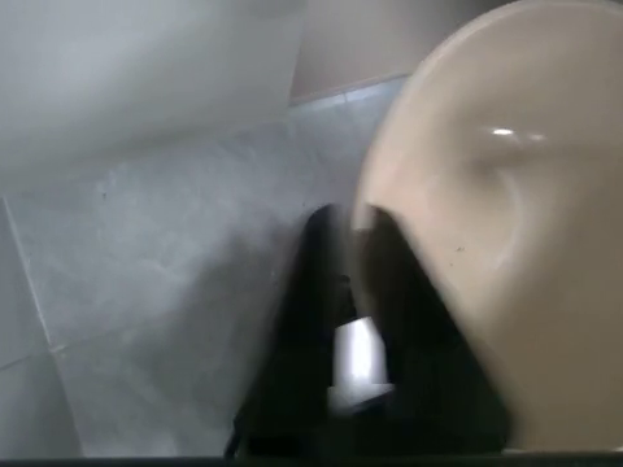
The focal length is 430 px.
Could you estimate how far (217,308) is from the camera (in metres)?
0.671

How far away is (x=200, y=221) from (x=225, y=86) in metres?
0.291

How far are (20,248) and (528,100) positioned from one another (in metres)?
0.707

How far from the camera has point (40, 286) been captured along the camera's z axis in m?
0.633

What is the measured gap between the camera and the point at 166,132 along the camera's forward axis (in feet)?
1.663

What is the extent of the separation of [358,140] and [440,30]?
202 mm

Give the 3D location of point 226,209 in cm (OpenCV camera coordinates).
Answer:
(-13.4, -3.8, 67.4)

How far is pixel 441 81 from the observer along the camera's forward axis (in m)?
0.124

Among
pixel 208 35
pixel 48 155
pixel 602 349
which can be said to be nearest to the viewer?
pixel 602 349

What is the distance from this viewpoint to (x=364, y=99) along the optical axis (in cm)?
70.7

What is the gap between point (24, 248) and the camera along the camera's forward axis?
24.86 inches

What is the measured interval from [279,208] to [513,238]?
0.540 m

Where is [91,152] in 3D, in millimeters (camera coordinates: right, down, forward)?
(-256, -94, 496)

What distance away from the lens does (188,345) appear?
0.666 metres

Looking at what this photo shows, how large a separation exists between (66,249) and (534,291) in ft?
2.163

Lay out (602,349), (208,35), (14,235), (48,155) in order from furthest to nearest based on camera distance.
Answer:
(14,235), (48,155), (208,35), (602,349)

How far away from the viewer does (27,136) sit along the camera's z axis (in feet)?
1.294

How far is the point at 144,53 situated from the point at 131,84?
0.051 m

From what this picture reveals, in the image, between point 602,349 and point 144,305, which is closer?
point 602,349

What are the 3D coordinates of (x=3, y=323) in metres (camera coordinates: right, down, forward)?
(-0.403, 0.118, 0.554)

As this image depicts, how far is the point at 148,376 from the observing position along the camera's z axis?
25.90 inches

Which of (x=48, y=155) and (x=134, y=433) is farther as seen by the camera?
(x=134, y=433)
